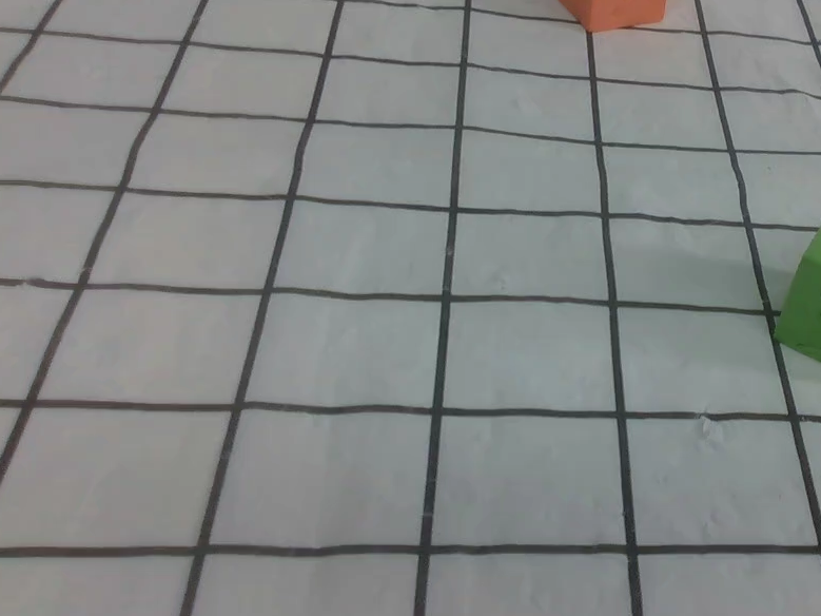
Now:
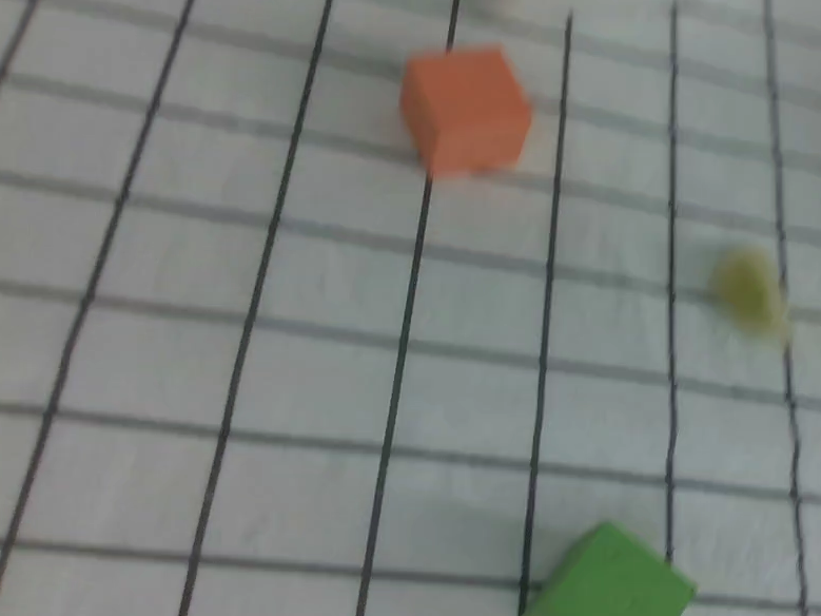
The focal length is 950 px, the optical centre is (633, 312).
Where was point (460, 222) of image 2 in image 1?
[624, 61]
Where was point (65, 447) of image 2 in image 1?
[309, 221]
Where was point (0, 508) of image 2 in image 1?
[256, 267]
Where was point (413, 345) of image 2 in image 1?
[608, 144]
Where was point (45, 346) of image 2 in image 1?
[279, 153]
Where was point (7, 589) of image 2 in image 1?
[272, 327]
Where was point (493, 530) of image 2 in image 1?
[725, 270]
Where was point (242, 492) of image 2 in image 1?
[479, 248]
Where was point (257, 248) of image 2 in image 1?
[451, 82]
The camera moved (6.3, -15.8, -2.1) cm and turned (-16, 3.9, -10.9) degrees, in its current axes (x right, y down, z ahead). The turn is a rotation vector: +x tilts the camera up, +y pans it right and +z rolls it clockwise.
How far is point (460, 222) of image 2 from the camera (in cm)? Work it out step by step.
Match in image 1: (624, 61)
Lens distortion: small
Without the rotation = (624, 61) rotated by (16, -3.9, 10.9) degrees = (635, -256)
Parallax in y = -256 - 222 = -478 px
Pixels from centre = -256 - 312 = -568 px
Depth = (focal length * move down - pixels from centre * move ahead) / parallax = (950 * (-15.8) - (-568) * (-2.1)) / (-478) = (-15010 - 1192.8) / (-478) = -16202.8 / (-478) = 33.9 cm
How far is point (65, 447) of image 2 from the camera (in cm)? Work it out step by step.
Match in image 1: (309, 221)
Lens distortion: small
Without the rotation = (309, 221) rotated by (16, -3.9, 10.9) degrees = (258, -142)
Parallax in y = -142 - 447 = -589 px
Pixels from centre = -142 - 312 = -454 px
Depth = (focal length * move down - pixels from centre * move ahead) / parallax = (950 * (-15.8) - (-454) * (-2.1)) / (-589) = (-15010 - 953.4) / (-589) = -15963.4 / (-589) = 27.1 cm
